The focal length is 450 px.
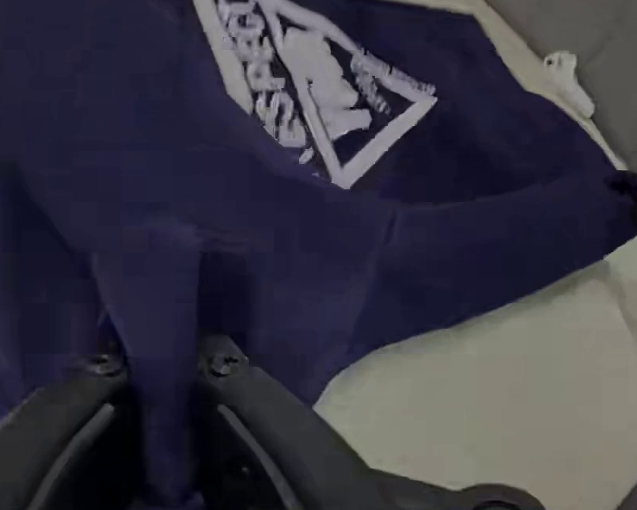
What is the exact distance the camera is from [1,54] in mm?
185

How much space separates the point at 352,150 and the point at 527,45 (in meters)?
0.685

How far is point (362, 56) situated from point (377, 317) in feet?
0.778

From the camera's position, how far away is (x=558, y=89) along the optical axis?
0.685 meters

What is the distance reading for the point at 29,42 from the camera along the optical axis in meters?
0.195

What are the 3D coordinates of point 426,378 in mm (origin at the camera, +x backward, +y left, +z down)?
(-247, -61, 69)

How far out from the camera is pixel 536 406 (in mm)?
277

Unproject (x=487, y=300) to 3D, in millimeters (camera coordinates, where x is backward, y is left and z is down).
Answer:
(-275, -105, 31)

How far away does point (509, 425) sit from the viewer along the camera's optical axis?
10.19 inches

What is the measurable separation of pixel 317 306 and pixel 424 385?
0.293 feet

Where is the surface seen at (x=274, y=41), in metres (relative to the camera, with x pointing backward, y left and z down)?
(-0.304, 0.027, -0.154)

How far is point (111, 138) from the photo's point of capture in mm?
189

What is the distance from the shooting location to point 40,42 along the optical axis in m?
0.198

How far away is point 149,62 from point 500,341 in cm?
27.9

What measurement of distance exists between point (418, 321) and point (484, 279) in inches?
2.33

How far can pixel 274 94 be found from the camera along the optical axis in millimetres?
282

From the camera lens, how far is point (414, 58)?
0.402m
